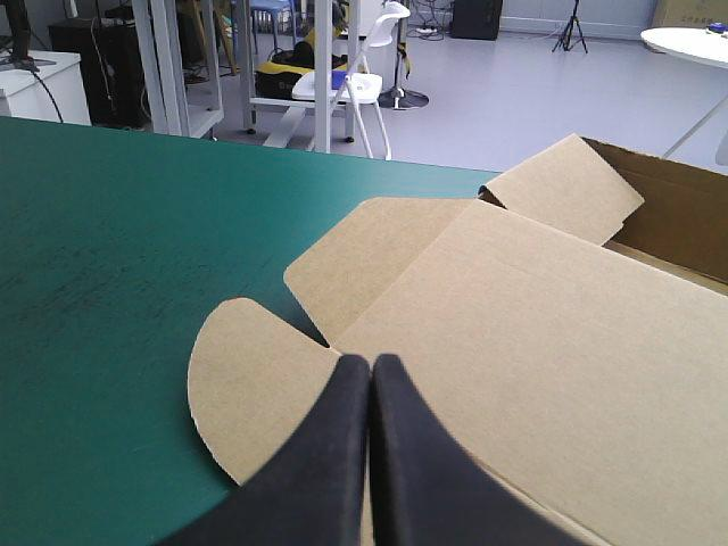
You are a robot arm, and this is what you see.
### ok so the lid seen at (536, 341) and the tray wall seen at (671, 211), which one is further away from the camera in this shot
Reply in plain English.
I'd go with the tray wall.

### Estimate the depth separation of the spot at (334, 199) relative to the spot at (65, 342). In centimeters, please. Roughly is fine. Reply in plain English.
25cm more distance.

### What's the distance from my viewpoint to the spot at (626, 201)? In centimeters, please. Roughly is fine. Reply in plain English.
55cm.

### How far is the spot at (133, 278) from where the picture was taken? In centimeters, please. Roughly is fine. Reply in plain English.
It's roughly 51cm from the lens.

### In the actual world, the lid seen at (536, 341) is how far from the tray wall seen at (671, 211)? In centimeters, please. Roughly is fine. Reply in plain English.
Straight line: 29cm.

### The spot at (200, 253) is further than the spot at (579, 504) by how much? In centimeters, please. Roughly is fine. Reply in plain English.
25cm behind.

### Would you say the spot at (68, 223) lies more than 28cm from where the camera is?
Yep

